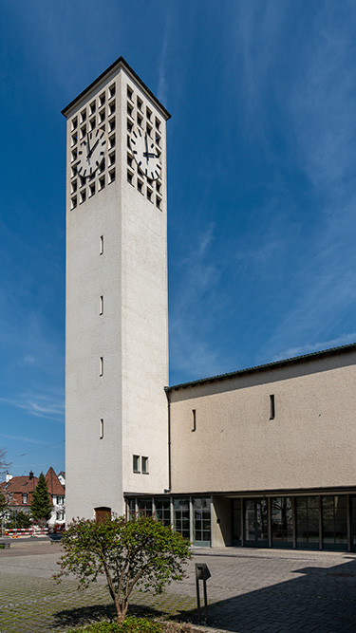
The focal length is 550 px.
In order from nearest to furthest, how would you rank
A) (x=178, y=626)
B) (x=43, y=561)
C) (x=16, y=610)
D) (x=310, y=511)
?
(x=178, y=626) < (x=16, y=610) < (x=43, y=561) < (x=310, y=511)

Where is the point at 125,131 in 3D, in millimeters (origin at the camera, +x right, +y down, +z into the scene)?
(-3691, -13088, 38812)

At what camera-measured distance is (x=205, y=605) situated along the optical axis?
10094 millimetres

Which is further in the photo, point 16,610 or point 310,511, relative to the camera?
point 310,511

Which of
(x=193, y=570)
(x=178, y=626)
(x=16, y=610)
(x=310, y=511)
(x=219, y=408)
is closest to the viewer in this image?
(x=178, y=626)

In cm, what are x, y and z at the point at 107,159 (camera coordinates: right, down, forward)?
(-499, -1112, 3897)

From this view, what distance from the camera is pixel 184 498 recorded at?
30.1m

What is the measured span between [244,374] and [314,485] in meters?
7.46

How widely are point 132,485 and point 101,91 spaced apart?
93.3 feet

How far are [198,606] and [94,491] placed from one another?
24678mm

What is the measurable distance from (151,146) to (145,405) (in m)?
20.0

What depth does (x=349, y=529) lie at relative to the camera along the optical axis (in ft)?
83.5

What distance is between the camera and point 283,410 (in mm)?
29938

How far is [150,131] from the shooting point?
42781 mm

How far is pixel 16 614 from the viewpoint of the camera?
37.4 feet

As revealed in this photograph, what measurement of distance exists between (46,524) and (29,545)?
43839 mm

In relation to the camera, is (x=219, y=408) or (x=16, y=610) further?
(x=219, y=408)

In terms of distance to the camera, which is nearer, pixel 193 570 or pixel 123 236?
pixel 193 570

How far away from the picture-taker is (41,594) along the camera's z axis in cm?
1384

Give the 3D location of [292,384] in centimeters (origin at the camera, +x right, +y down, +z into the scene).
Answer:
(625, 372, 2986)

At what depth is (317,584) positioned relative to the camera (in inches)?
567

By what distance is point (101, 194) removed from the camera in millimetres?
38656

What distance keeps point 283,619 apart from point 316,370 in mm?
19758
